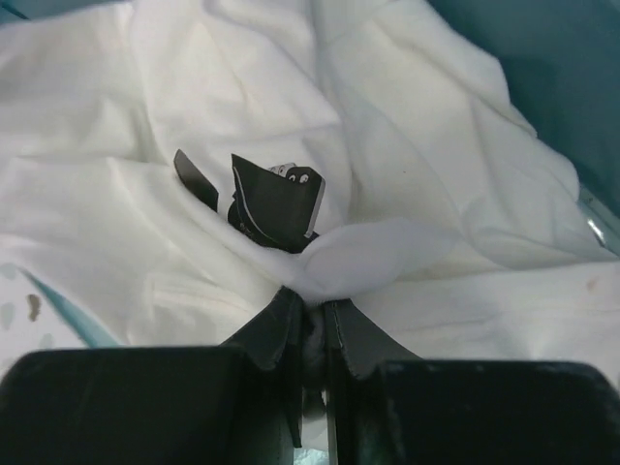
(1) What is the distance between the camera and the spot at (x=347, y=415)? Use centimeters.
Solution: Approx. 5.4 cm.
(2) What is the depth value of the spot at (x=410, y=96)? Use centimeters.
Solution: Approx. 20.6 cm.
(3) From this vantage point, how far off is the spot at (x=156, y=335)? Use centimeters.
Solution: Approx. 17.9 cm.
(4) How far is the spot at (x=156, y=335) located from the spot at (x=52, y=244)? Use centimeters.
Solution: Approx. 7.0 cm.
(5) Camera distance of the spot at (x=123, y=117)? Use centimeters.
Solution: Approx. 20.4 cm.
